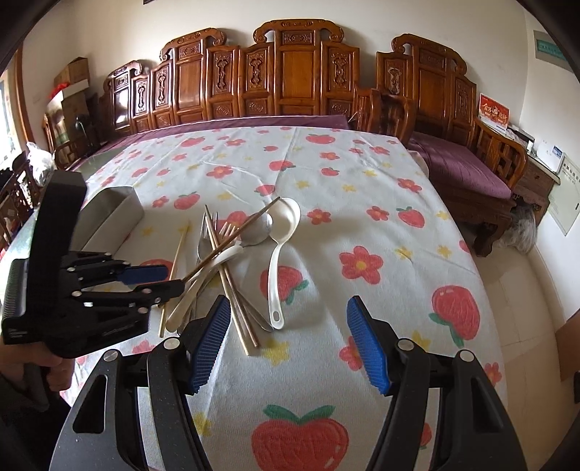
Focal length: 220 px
Tell me the distance between the camera and point (395,101).
65.8 cm
Point (263,59) vs point (151,324), which is nearer the lens?
point (151,324)
How far off is point (417,290) from whoever took this picture?
22.9 cm
Depth reading at point (295,278)?
24.8 cm
Report the depth value at point (217,131).
63.5 cm
